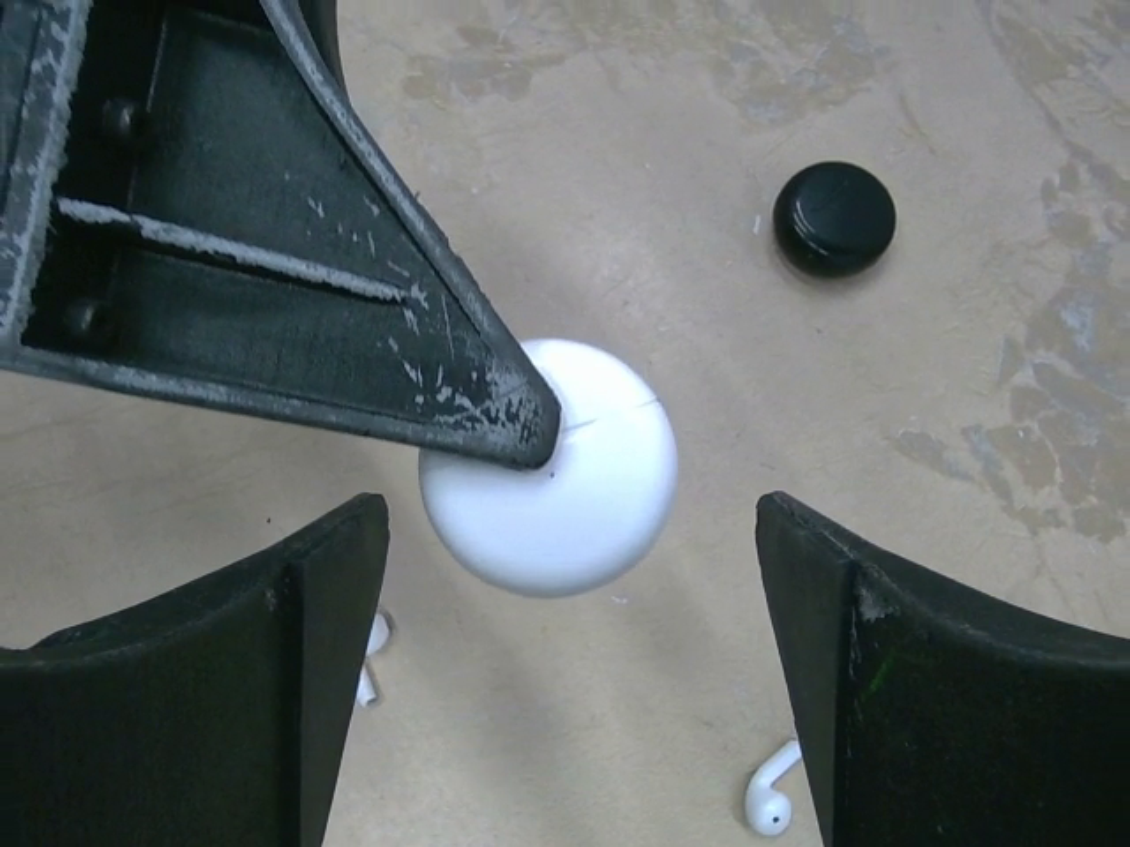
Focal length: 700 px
The real-world width of the black round disc case is close to 4.8 centimeters.
The distance from the black round disc case at (834,212) to the white round disc at (555,530) is 21.5 centimeters.
Out of the white round disc and the black round disc case, closest to the camera is the white round disc.
